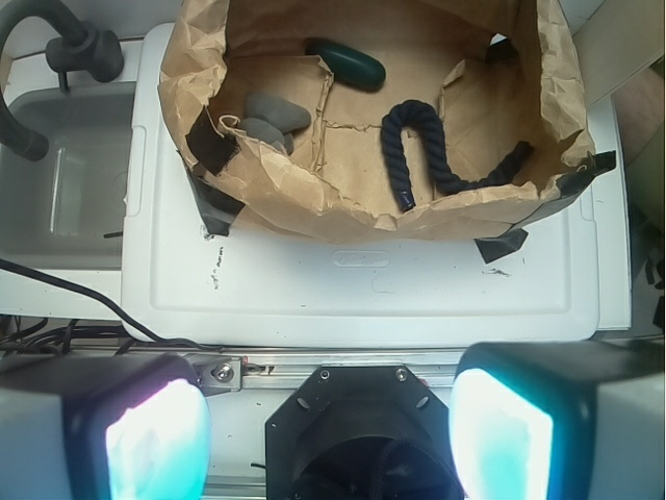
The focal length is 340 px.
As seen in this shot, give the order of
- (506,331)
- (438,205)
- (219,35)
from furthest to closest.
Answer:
(506,331) > (219,35) > (438,205)

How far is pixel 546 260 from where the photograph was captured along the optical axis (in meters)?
0.289

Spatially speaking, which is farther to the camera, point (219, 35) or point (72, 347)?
point (72, 347)

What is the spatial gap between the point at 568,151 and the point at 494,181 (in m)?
0.092

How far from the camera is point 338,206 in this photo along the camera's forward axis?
0.162 metres

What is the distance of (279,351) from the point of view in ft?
0.938

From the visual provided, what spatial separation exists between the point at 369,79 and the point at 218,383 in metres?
0.290

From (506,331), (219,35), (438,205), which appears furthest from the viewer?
(506,331)

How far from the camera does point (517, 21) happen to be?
0.221 meters

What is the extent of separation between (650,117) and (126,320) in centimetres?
54.6

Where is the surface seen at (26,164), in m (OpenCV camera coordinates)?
(-0.312, -0.097, 0.343)

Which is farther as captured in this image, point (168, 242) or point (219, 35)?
point (168, 242)

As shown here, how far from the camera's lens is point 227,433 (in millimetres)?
279

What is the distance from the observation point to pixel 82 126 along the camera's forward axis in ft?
1.141

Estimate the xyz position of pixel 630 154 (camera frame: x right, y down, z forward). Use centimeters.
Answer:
(30.5, -9.7, 30.4)

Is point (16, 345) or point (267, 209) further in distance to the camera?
point (16, 345)

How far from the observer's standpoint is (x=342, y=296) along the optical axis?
290 mm

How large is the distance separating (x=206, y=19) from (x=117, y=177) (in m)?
0.216

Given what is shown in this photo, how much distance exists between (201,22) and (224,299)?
0.201 m

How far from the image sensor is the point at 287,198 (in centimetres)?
17.4

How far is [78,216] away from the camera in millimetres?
343

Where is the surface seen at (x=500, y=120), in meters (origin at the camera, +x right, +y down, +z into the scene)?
(0.162, -0.119, 0.294)

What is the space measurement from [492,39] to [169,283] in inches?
14.04
